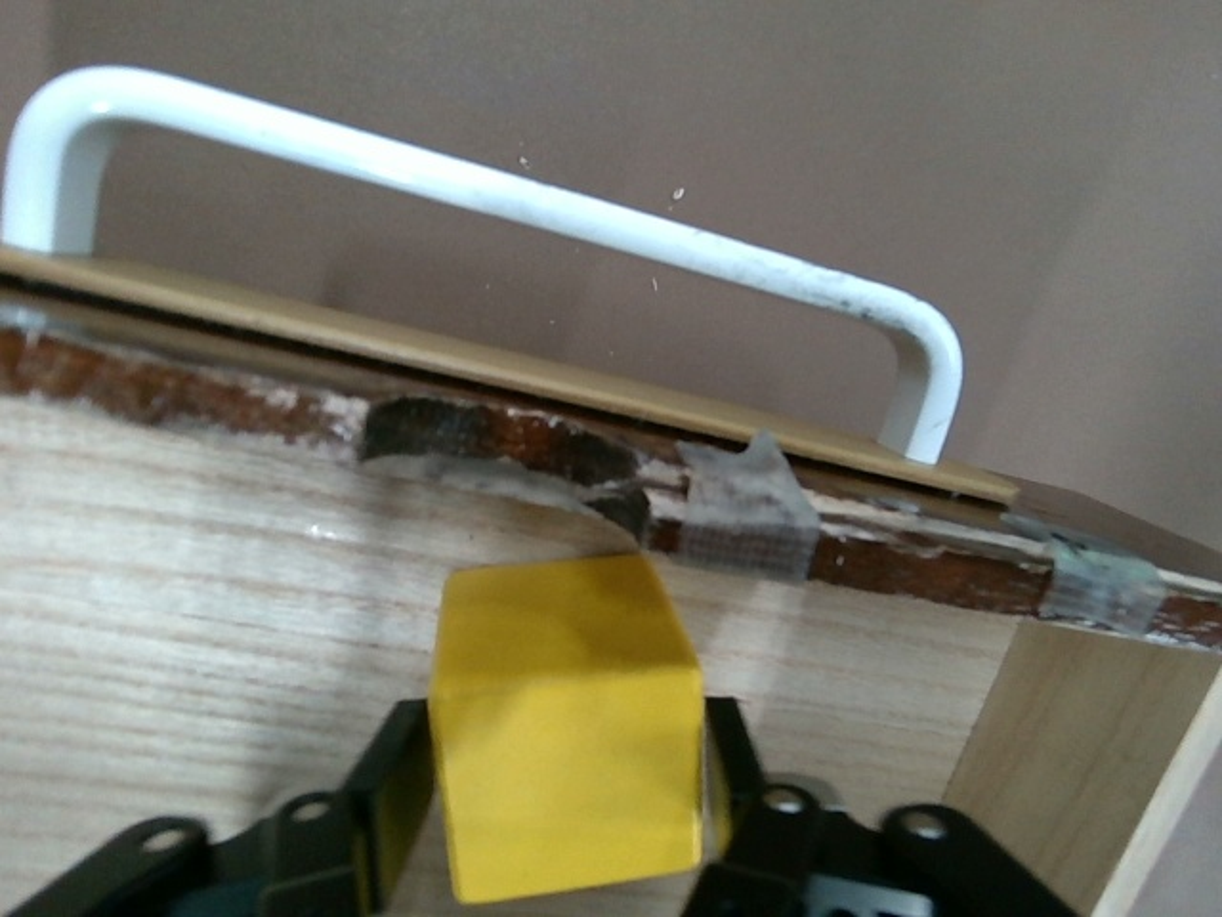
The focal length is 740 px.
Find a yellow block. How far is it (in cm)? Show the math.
Pixel: (564, 734)
Edge pixels: (433, 739), (703, 715)
Span in pixels = sqrt((703 - 433)^2 + (739 - 715)^2) = 271 px
Actual span: about 4.8 cm
Depth = focal length * actual span / span in pixels = 740 * 4.8 / 271 = 13.1 cm
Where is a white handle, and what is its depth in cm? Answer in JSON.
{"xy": [499, 182], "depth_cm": 12.1}
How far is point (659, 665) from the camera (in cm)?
13.1
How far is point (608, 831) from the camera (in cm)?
13.6
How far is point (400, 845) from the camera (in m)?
0.132
